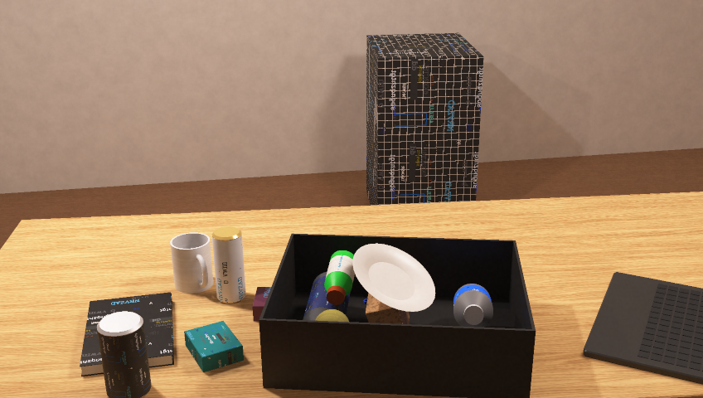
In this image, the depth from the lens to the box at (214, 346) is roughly 129 centimeters.
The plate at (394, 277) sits 134 centimeters from the camera.
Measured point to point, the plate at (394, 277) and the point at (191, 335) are 34 centimeters apart.
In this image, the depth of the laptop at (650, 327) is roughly 136 centimeters.
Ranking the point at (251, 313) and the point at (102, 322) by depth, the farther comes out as the point at (251, 313).
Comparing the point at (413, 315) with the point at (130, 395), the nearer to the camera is the point at (130, 395).
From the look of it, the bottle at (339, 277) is 133 centimeters from the camera.
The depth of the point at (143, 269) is 160 centimeters.
